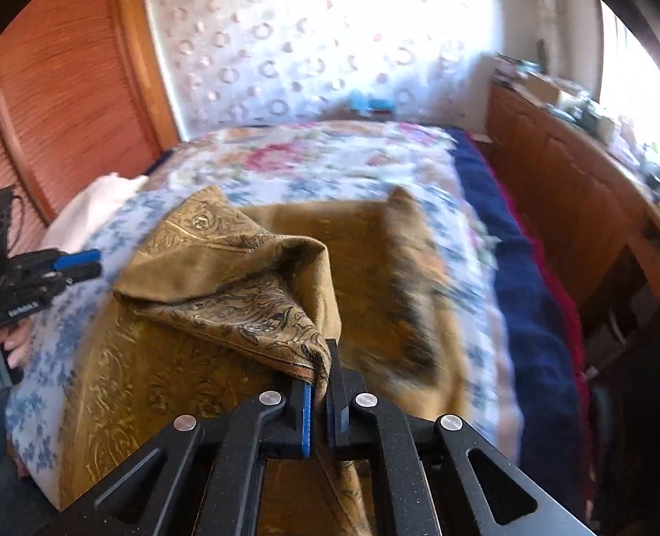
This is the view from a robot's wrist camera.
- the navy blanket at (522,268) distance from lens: 55.7 cm
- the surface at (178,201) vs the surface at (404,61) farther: the surface at (404,61)
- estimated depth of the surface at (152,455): 4.7 cm
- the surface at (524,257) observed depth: 57.6 cm
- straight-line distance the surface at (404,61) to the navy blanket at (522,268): 163.4 cm
